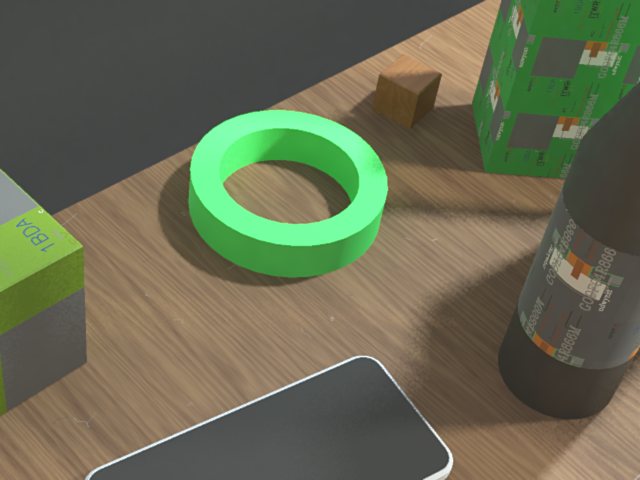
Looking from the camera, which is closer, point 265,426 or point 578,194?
point 578,194

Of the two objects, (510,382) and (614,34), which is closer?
(510,382)

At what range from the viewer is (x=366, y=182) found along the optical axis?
605 mm

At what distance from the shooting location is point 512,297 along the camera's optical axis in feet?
1.945

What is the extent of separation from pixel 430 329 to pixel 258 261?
3.72 inches

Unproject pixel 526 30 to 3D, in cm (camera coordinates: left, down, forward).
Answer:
(-10.9, -11.1, 59.4)

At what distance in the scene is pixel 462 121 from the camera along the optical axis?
691 millimetres

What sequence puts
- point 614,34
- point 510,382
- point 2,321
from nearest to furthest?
point 2,321 → point 510,382 → point 614,34

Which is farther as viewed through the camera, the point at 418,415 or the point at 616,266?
the point at 418,415

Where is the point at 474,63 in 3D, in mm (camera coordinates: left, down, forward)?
(-101, -116, 735)

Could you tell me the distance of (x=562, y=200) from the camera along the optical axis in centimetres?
47.8

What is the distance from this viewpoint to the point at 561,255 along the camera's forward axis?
1.585ft

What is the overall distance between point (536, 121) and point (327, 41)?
1.323 metres

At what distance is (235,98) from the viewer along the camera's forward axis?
70.19 inches

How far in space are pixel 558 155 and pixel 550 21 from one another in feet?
0.313

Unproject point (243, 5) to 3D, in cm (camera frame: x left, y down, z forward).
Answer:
(13.4, -41.1, 196.4)

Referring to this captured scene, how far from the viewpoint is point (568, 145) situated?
64.6 cm

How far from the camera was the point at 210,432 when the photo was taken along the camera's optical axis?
1.641ft

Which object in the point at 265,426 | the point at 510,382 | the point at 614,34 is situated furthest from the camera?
the point at 614,34

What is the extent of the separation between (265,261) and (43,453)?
0.150m

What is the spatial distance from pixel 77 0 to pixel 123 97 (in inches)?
10.58

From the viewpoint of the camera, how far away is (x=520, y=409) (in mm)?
542

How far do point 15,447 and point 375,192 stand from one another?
22.8cm
